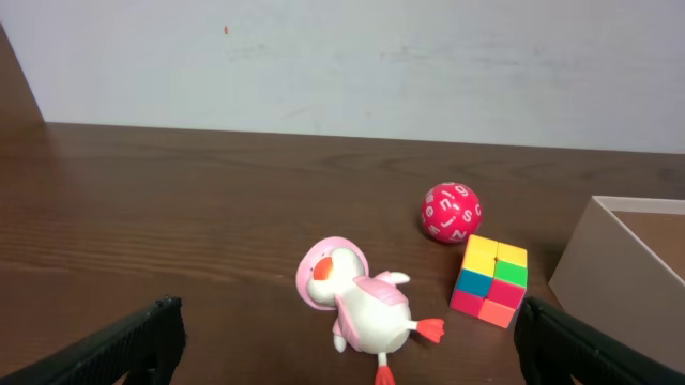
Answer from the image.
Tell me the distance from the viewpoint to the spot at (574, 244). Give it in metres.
Roughly 0.299 metres
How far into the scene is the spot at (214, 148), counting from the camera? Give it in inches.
Roughly 21.8 inches
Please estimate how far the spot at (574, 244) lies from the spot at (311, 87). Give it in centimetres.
Roughly 42.4 centimetres
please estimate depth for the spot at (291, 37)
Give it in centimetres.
Roughly 52.1 centimetres
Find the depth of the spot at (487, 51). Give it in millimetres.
Roughly 527 millimetres
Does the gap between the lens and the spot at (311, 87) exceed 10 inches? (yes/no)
Yes
